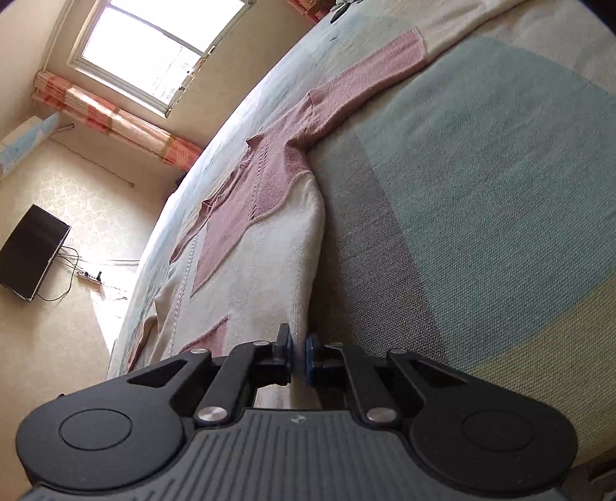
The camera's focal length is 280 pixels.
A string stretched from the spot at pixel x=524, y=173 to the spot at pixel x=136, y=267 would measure 247.3 centimetres.
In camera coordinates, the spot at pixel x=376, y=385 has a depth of 7.0 centimetres.
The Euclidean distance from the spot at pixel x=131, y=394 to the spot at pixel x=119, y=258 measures 243.9 centimetres.
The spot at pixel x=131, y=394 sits 5.8 centimetres from the camera.
